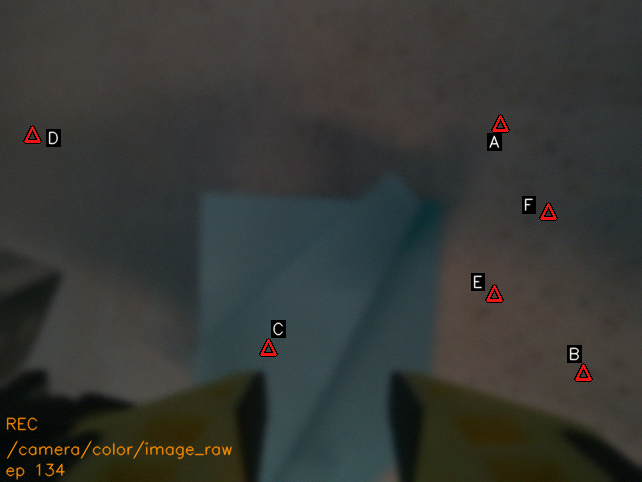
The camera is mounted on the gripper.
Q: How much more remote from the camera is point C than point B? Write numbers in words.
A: Eight centimetres
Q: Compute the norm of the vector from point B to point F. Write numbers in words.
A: Five centimetres
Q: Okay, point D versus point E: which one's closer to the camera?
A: Point E
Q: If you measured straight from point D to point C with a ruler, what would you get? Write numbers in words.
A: Thirty-eight centimetres
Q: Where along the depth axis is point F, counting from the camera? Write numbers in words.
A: Thirteen centimetres
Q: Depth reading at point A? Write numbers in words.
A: Fourteen centimetres
